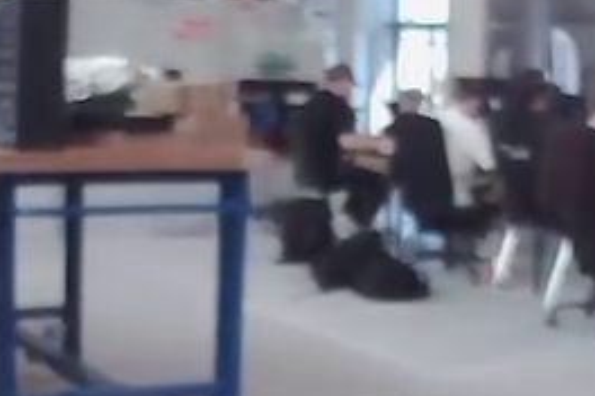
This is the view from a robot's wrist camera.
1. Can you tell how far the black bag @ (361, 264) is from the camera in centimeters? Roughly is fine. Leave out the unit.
679
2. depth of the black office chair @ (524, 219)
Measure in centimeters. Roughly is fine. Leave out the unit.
597
